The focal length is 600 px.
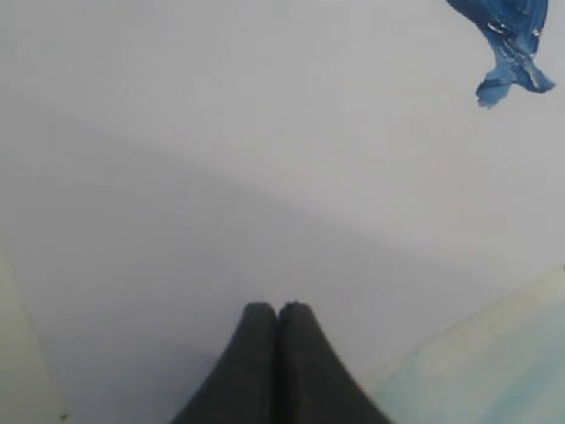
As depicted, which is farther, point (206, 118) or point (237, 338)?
point (206, 118)

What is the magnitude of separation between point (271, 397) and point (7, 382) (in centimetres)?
6.2

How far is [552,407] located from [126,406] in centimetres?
10.2

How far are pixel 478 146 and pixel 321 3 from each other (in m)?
0.058

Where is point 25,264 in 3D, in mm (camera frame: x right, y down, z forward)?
(-54, 11, 126)

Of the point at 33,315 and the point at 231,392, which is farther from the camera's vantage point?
the point at 33,315

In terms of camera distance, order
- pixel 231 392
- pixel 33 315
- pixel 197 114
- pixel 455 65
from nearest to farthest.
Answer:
pixel 231 392 < pixel 33 315 < pixel 197 114 < pixel 455 65

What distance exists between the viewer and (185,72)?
14.7cm

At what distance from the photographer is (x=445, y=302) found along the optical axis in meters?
0.152

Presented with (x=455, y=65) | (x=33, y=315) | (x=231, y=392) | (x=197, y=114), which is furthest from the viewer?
(x=455, y=65)

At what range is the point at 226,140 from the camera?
0.146 m

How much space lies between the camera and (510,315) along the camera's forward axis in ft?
0.512

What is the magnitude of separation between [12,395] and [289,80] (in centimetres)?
9.6

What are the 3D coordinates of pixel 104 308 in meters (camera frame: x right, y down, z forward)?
(-0.038, 0.020, 0.128)

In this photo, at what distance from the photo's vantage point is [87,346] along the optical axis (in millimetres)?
126

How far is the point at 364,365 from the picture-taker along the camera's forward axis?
0.142 m

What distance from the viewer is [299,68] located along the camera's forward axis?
15.7 cm

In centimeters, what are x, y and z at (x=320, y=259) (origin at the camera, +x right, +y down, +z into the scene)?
(0.9, 1.1, 14.5)

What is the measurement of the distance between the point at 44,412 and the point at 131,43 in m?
0.085

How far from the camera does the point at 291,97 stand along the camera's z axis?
154 mm

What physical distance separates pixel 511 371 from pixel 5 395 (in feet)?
0.377

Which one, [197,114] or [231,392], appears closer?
[231,392]

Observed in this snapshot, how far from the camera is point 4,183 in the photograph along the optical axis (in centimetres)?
12.9
